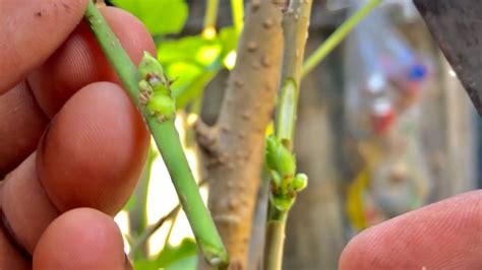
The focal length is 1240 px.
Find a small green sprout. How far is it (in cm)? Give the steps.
Location: (283, 174)
Edges: (273, 135), (289, 208)
Apparent span = sqrt((289 - 273)^2 + (208 - 135)^2) = 75 px
True span: about 1.9 cm
Depth = focal length * true span / apparent span = 1240 * 1.9 / 75 = 31.4 cm
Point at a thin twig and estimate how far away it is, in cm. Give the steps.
Location: (157, 226)
Edges: (129, 253), (205, 181)
Apparent span = sqrt((205 - 129)^2 + (253 - 181)^2) = 105 px
True span: about 3.3 cm
Depth = focal length * true span / apparent span = 1240 * 3.3 / 105 = 39.0 cm
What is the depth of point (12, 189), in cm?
34.8
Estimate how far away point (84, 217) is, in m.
0.314
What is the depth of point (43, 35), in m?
0.317
